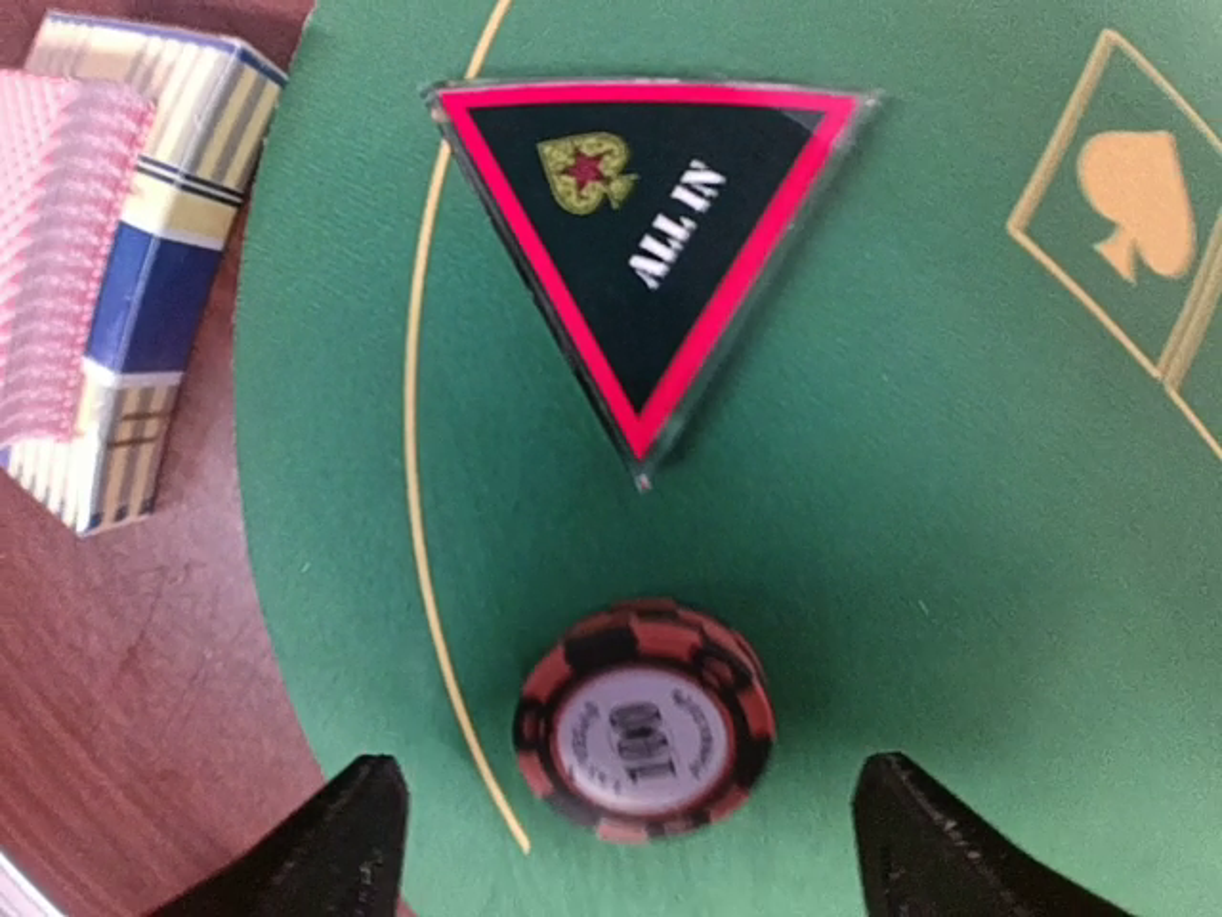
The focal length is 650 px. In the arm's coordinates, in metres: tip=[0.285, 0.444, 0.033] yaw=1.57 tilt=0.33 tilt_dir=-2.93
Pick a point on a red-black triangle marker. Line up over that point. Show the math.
Red-black triangle marker: pixel (642, 199)
Spot straight below the gripper: (631, 801)
Gap right in the picture ~ 0.003 m
Gap up in the picture ~ 0.089 m
Picture right, in the arm's axes = (cos(yaw), sin(yaw)) = (cos(1.57), sin(1.57)) = (0.001, 1.000)
Picture up, in the arm's axes = (-sin(yaw), cos(yaw)) = (-1.000, 0.001)
Move = gap right * picture right + gap up * picture up = 0.003 * (0.001, 1.000) + 0.089 * (-1.000, 0.001) = (-0.089, 0.003) m
Target = tip + move = (0.285, 0.444) + (-0.089, 0.003) = (0.196, 0.447) m
Distance to move = sqrt((-0.089)**2 + 0.003**2) = 0.089 m
Lined up before the move (within 0.02 m)? 0.089 >= 0.02, so no
